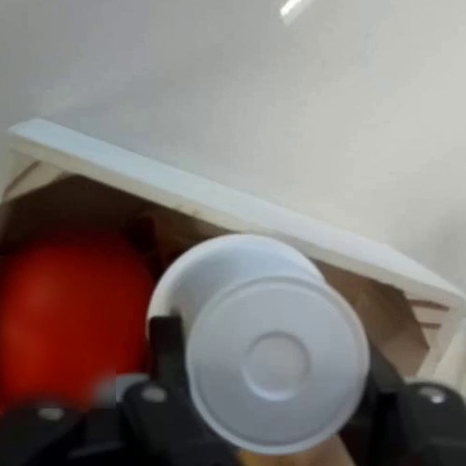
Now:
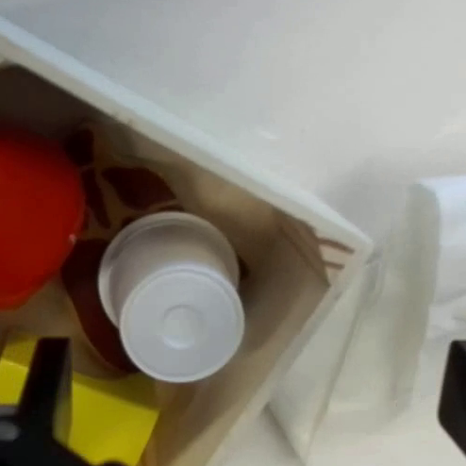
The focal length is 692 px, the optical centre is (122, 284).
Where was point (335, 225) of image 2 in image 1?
[426, 285]
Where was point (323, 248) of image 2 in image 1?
[415, 309]
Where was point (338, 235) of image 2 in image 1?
[430, 294]
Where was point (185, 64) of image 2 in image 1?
[244, 141]
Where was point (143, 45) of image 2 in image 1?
[199, 129]
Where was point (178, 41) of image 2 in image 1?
[234, 119]
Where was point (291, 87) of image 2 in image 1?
[357, 150]
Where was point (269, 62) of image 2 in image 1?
[331, 128]
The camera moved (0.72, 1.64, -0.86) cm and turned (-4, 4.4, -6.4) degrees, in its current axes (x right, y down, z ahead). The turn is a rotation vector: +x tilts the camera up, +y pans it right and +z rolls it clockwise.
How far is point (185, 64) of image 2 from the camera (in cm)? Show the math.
In image 1: (244, 141)
Lens distortion: small
Without the rotation = (244, 141) rotated by (4, -4.4, 6.4) degrees = (209, 104)
Shift in y = 104 - 64 = 40 px
Pixels from centre = 104 - 284 = -180 px
Depth = (focal length × move down - pixels from centre × move ahead) / shift = (692 × 1.64 - (-180) × (-0.86)) / 40 = (1134.88 - 154.8) / 40 = 980.08 / 40 = 24.5 cm
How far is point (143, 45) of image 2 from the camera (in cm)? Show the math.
In image 1: (199, 129)
Lens distortion: small
Without the rotation = (199, 129) rotated by (4, -4.4, 6.4) degrees = (166, 85)
Shift in y = 85 - 45 = 40 px
Pixels from centre = 85 - 284 = -199 px
Depth = (focal length × move down - pixels from centre × move ahead) / shift = (692 × 1.64 - (-199) × (-0.86)) / 40 = (1134.88 - 171.14) / 40 = 963.74 / 40 = 24.1 cm
